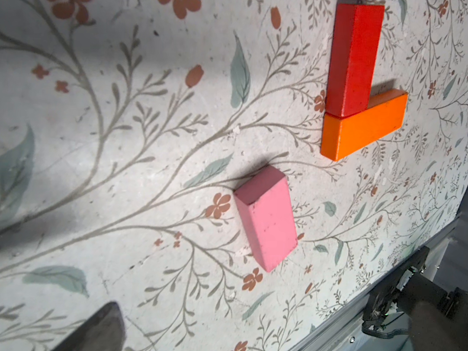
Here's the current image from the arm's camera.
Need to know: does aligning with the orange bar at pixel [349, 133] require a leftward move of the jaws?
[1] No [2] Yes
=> 1
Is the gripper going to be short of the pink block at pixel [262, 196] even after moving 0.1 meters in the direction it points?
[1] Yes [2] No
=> 2
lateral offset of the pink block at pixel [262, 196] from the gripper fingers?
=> left: 0.003 meters
